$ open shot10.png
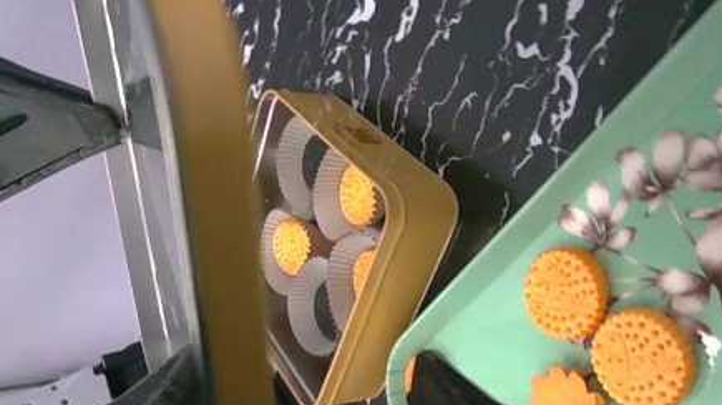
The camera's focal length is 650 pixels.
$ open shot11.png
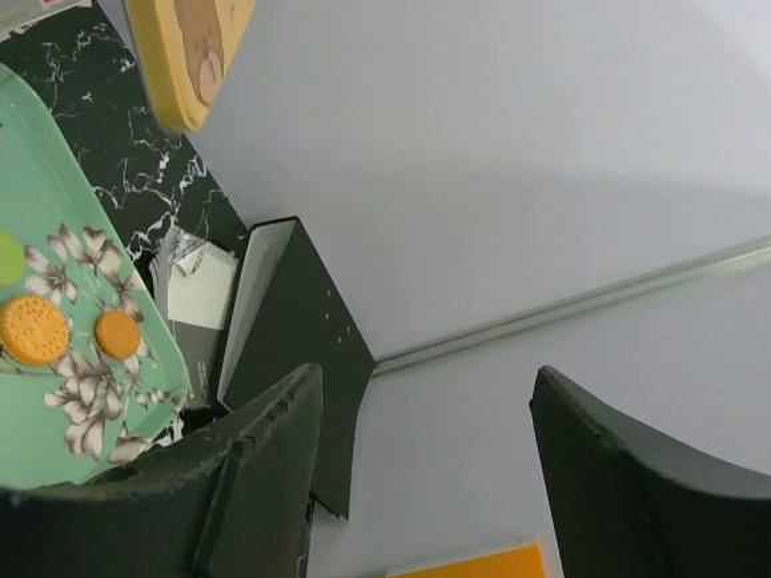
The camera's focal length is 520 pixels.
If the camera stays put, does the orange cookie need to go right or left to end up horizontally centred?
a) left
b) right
b
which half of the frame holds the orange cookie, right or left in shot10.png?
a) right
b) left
a
